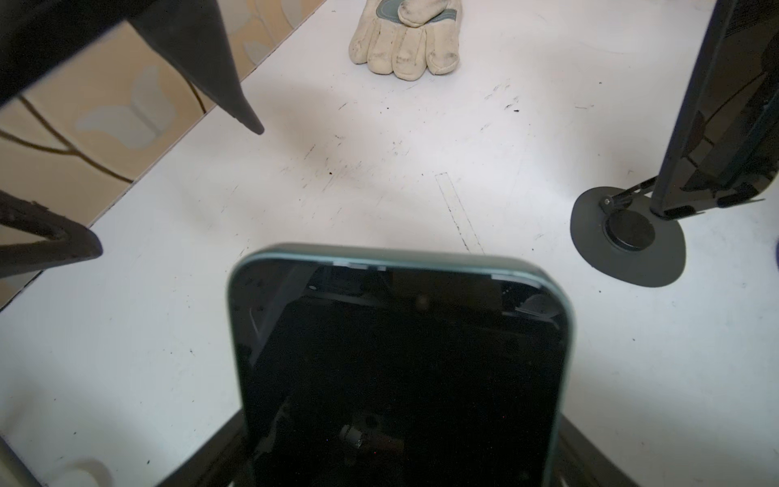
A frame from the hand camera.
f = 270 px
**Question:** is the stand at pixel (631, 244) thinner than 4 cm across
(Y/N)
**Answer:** N

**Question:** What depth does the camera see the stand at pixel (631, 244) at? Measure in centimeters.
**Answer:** The camera is 21.4 cm from the stand at pixel (631, 244).

